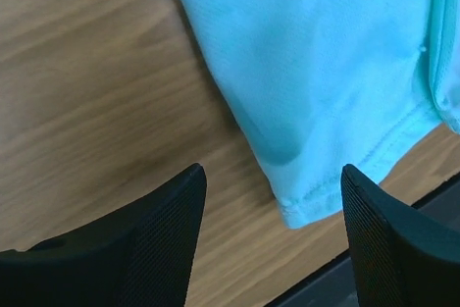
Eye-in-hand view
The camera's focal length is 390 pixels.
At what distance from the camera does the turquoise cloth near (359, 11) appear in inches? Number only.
6.4
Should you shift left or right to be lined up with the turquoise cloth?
right
